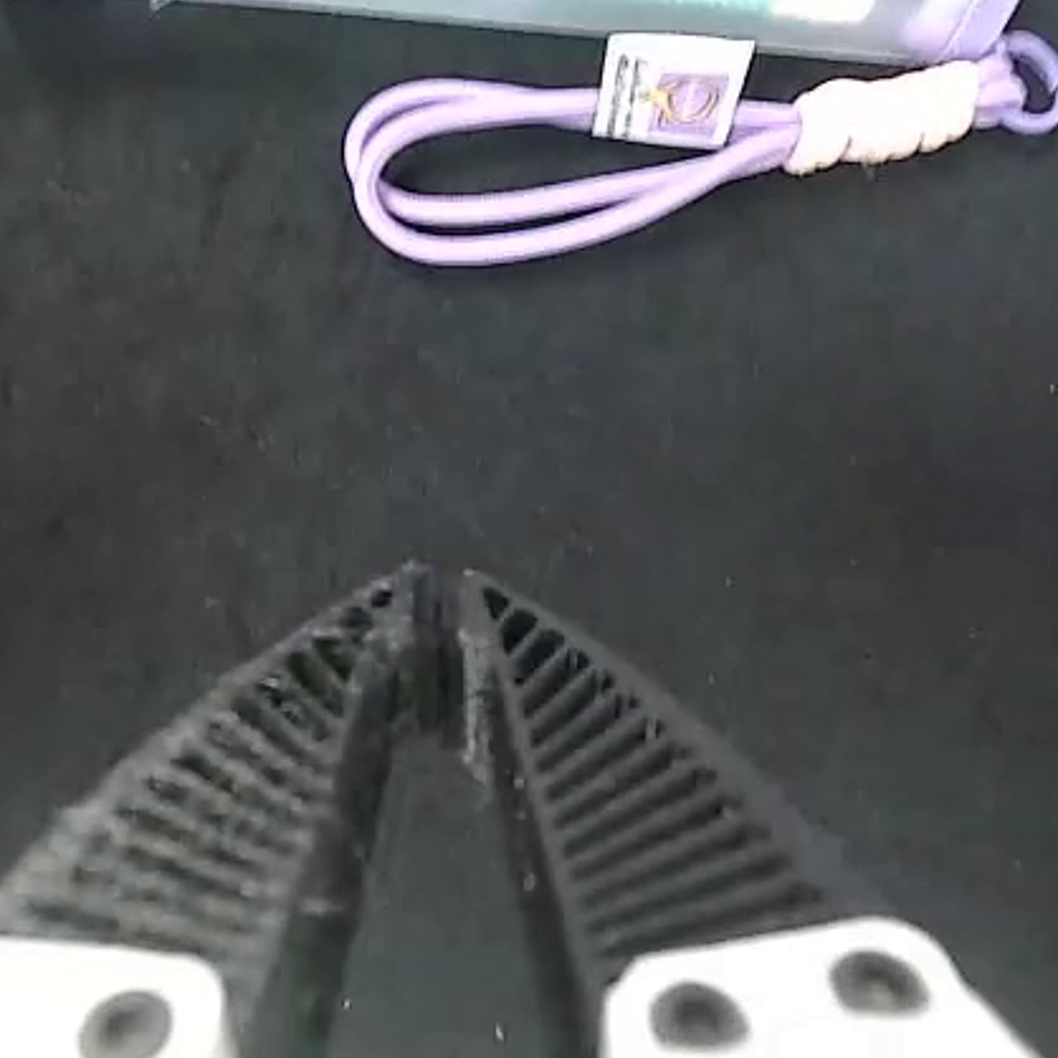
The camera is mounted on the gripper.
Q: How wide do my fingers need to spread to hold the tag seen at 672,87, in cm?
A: About 3 centimetres.
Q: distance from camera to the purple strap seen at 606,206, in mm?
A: Close to 249 millimetres.
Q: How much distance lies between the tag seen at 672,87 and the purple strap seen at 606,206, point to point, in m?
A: It's about 0.03 metres.
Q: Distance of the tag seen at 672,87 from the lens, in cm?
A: Estimated at 24 centimetres.
